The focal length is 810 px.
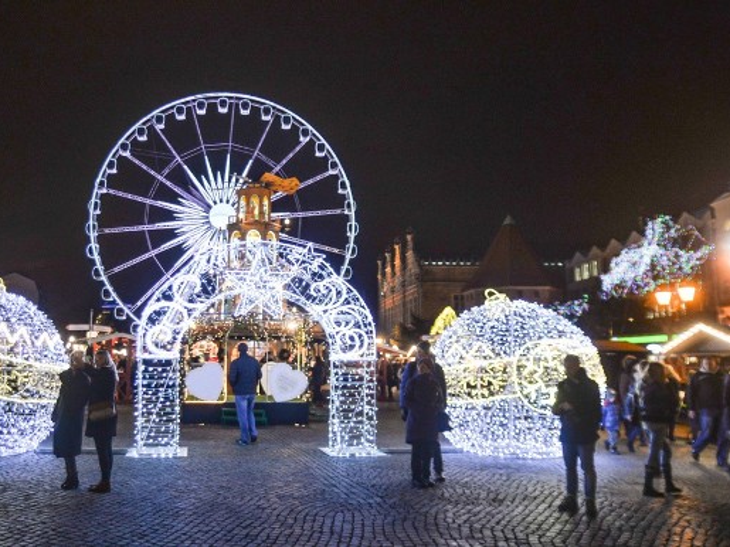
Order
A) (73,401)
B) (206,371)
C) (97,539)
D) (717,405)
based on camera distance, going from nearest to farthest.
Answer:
(97,539) → (73,401) → (717,405) → (206,371)

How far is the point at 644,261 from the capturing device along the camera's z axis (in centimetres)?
4460

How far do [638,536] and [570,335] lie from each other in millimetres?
6912

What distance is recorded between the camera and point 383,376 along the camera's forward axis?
32143mm

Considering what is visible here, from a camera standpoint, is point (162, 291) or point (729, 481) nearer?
point (729, 481)

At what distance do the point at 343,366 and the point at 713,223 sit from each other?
36609mm

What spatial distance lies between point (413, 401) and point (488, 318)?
163 inches

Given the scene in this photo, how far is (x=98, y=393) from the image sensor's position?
10118mm

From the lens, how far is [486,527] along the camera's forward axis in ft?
26.6

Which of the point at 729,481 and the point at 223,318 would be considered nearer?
the point at 729,481

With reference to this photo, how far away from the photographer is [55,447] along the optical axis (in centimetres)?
980

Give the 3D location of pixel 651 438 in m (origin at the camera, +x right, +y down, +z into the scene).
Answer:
(3.61, 2.09, 10.44)

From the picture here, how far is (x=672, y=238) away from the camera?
4598 centimetres

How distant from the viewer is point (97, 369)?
10.3 m

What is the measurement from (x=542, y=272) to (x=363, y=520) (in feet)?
190

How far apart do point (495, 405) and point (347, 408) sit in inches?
100

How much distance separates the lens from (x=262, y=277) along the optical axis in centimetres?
1495

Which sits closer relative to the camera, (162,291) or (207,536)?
(207,536)

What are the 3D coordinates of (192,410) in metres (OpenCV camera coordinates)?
(-4.42, 3.49, 20.44)

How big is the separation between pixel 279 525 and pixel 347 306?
645 cm

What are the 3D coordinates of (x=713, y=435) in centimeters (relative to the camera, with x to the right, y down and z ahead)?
(566, 264, 1347)

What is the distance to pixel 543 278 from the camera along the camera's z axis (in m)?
64.0

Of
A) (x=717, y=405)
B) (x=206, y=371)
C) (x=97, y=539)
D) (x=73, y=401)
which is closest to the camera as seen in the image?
(x=97, y=539)
